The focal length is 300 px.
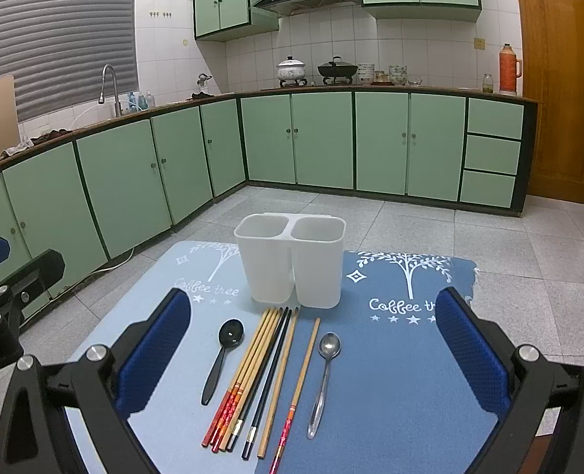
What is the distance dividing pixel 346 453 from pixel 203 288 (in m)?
0.36

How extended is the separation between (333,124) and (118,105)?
150.3 cm

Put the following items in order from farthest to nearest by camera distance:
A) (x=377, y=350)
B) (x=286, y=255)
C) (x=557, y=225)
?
(x=557, y=225) > (x=286, y=255) > (x=377, y=350)

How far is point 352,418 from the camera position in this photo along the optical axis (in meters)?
0.28

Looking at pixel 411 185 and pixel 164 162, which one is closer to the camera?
pixel 164 162

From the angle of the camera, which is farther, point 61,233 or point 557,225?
point 557,225

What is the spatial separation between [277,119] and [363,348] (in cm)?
198.4

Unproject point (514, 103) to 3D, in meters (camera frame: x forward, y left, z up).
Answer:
(1.236, -1.295, 0.752)

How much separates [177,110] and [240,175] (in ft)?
2.76

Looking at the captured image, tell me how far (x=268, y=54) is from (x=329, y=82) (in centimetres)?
80.6

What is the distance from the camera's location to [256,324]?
420 mm

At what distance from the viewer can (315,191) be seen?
221.9 cm

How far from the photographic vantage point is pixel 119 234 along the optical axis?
1.48 meters

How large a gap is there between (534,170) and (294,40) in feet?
7.67

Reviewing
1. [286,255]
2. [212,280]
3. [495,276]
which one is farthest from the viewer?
[495,276]

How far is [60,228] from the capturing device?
1150 mm

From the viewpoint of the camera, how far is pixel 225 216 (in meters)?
1.97

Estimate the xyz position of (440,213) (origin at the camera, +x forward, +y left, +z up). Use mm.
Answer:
(1736, -953, 137)

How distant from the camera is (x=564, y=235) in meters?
1.29

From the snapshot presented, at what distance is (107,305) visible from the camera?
3.981 ft

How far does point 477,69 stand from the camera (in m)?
1.63

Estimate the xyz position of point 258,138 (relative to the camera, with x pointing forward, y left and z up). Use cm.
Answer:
(222.3, 27.0, 76.7)
